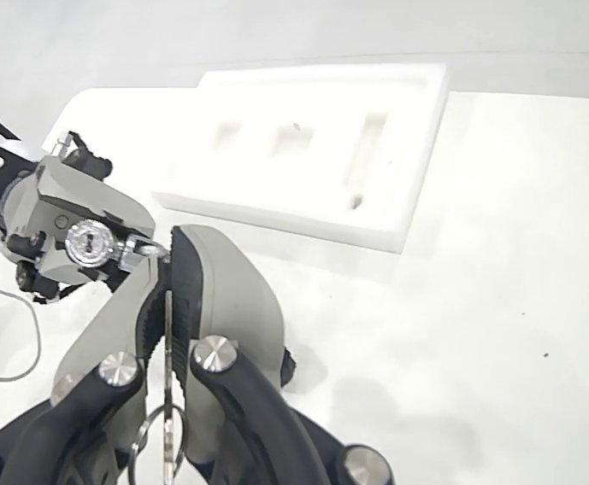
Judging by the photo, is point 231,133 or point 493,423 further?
point 231,133

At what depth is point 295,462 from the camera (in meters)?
0.07

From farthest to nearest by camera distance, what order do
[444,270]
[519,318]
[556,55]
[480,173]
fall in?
[556,55]
[480,173]
[444,270]
[519,318]

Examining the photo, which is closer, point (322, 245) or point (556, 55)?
point (322, 245)

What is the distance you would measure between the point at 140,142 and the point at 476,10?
1.18 meters

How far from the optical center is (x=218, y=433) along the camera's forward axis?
0.268 feet

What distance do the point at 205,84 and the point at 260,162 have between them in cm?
16.5

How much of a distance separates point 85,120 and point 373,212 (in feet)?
1.79

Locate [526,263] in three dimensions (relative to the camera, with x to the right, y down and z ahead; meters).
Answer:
(0.199, 0.019, 0.410)

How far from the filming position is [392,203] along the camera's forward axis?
42.5cm

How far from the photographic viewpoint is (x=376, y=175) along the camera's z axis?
0.45m

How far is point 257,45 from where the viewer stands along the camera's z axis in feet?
5.01

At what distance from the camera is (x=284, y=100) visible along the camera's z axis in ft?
1.70

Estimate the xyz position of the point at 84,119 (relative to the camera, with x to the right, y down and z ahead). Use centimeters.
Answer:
(-37.9, -22.6, 67.6)

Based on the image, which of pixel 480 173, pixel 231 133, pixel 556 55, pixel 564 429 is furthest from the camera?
pixel 556 55

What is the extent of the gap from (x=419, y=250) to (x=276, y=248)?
0.474 ft

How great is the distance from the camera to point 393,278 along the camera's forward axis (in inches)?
16.94

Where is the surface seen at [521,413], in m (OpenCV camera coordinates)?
(0.175, 0.135, 0.358)

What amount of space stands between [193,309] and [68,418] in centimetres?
3.8

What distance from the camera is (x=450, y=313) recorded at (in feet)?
1.33

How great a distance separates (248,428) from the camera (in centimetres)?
7.1

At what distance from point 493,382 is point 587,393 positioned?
0.211ft

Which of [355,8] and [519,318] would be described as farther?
[355,8]
